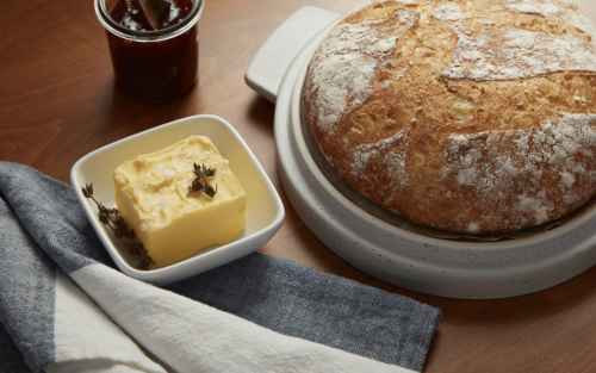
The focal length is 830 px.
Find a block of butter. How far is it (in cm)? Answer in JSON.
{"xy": [172, 201], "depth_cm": 46.5}
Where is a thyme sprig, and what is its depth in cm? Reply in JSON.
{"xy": [120, 230], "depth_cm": 47.9}
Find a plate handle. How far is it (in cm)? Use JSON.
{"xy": [285, 49], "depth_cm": 58.9}
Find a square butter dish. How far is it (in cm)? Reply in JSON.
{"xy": [166, 137], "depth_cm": 52.3}
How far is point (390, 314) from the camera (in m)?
0.47
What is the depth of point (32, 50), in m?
0.60
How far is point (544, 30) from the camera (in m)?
0.51
